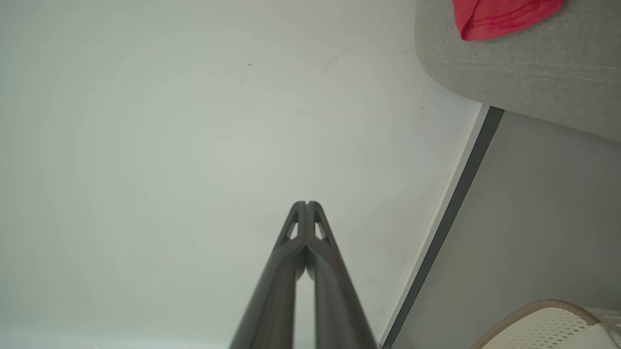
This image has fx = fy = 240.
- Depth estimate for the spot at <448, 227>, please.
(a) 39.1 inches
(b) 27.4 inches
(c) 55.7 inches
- (b) 27.4 inches
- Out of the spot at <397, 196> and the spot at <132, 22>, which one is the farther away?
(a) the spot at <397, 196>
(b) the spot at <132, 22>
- (a) the spot at <397, 196>
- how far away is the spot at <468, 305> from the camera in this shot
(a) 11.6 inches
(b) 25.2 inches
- (b) 25.2 inches
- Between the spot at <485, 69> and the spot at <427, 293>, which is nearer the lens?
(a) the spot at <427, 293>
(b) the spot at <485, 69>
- (b) the spot at <485, 69>
